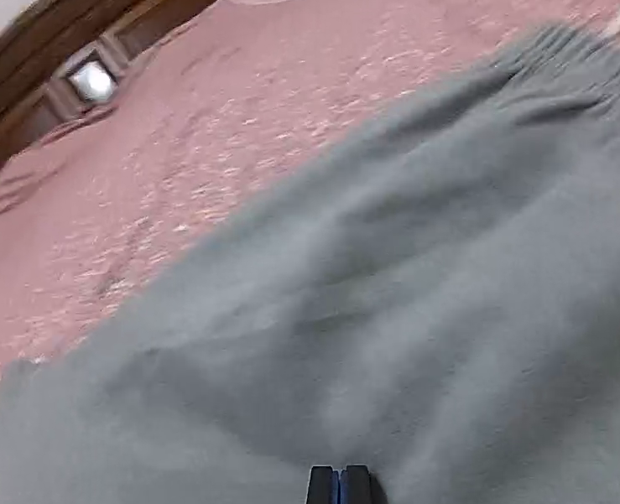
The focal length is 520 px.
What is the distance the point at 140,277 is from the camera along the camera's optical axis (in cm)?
31.1

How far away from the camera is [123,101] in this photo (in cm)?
176.2

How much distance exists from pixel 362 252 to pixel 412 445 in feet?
0.232

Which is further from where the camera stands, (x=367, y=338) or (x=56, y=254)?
(x=56, y=254)

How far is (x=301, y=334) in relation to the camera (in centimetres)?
15.6

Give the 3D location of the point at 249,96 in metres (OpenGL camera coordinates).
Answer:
(-0.063, 0.163, -0.518)

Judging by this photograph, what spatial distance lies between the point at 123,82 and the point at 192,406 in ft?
6.544

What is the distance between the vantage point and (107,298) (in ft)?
1.046

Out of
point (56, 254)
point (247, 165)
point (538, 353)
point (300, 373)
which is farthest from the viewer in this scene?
point (56, 254)

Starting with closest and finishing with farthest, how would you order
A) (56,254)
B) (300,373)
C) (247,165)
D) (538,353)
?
(538,353) < (300,373) < (247,165) < (56,254)

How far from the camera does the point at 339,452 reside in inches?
4.86

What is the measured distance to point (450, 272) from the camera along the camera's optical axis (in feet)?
0.460

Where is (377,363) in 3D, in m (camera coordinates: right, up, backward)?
(0.018, -0.029, -0.134)

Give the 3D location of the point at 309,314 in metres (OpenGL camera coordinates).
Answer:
(0.000, -0.019, -0.159)

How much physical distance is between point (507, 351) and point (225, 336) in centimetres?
9.4

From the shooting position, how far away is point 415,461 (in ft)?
0.353

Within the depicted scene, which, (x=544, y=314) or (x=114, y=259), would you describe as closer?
(x=544, y=314)

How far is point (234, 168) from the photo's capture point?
0.355 meters

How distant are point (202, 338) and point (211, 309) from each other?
0.012 meters

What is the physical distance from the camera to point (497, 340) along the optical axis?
0.115 metres

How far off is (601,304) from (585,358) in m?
0.014

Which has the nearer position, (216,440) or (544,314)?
(544,314)

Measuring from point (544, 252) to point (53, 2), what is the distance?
2542mm
